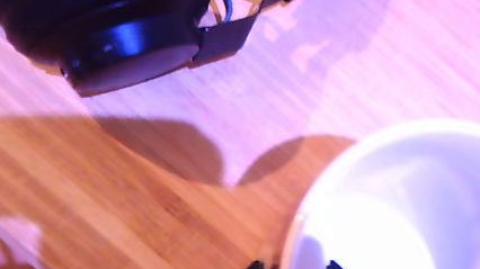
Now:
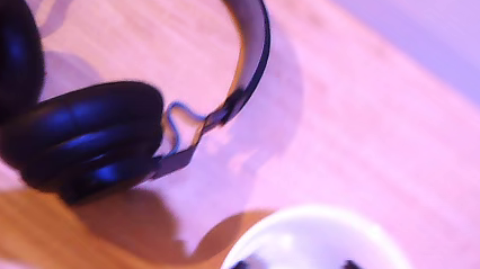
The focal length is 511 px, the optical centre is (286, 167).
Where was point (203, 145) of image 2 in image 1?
[259, 29]
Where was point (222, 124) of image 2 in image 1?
[287, 0]
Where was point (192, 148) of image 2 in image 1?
[249, 19]
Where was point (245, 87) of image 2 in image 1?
out of view
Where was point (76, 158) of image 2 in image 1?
[83, 4]
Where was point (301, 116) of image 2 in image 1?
[390, 2]
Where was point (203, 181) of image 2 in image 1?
[257, 77]
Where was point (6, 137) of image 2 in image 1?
out of view
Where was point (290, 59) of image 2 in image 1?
out of view
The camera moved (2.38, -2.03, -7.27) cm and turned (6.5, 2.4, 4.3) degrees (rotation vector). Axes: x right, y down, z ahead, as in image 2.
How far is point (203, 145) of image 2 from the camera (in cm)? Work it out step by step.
Match in image 1: (259, 29)
Lens distortion: small
Without the rotation = (259, 29) rotated by (-6.5, -2.4, -4.3) degrees = (230, 92)
Parallax in y = 92 - 145 = -53 px
Pixels from centre = 92 - 167 = -75 px
Depth = (focal length * move down - pixels from centre * move ahead) / parallax = (511 * (-2.03) - (-75) * (-7.27)) / (-53) = (-1037.33 - 545.25) / (-53) = -1582.58 / (-53) = 29.9 cm
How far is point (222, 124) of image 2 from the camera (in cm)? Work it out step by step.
Match in image 1: (287, 0)
Lens distortion: small
Without the rotation = (287, 0) rotated by (-6.5, -2.4, -4.3) degrees = (256, 63)
Parallax in y = 63 - 124 = -61 px
Pixels from centre = 63 - 167 = -104 px
Depth = (focal length * move down - pixels from centre * move ahead) / parallax = (511 * (-2.03) - (-104) * (-7.27)) / (-61) = (-1037.33 - 756.08) / (-61) = -1793.41 / (-61) = 29.4 cm
